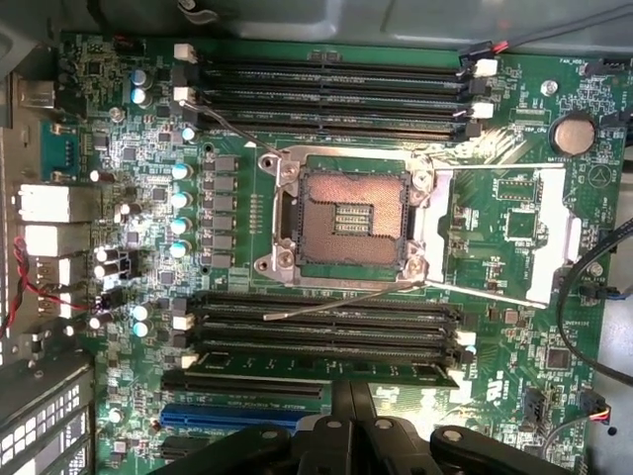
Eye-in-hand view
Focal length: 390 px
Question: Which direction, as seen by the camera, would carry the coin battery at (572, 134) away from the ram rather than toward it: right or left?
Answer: right

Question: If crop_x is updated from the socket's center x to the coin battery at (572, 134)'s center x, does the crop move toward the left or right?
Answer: right

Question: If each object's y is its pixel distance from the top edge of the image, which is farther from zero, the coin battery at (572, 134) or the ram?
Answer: the ram

